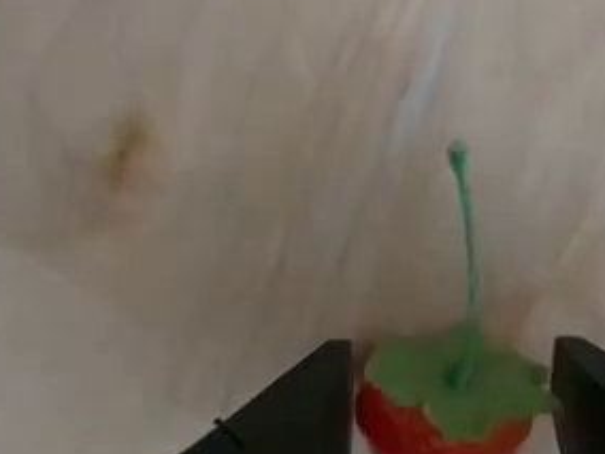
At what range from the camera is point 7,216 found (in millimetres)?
112

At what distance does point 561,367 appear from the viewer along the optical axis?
9.5 cm

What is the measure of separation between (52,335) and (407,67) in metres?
0.071

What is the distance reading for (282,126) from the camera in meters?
0.109

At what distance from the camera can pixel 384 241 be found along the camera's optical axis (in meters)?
0.111

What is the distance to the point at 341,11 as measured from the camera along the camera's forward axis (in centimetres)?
10.6

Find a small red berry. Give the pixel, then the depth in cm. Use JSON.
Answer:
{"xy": [442, 435], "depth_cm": 10.1}

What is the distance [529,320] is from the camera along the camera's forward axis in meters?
0.111

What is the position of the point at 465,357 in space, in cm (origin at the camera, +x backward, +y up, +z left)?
(-10.8, -2.1, -2.6)

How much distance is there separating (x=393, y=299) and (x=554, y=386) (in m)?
0.029

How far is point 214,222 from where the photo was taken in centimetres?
11.1

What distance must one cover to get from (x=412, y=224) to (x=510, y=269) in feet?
0.059

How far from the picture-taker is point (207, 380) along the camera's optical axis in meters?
0.115

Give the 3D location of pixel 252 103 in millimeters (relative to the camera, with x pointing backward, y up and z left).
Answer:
(-109, 19, 7)

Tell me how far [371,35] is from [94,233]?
0.053m
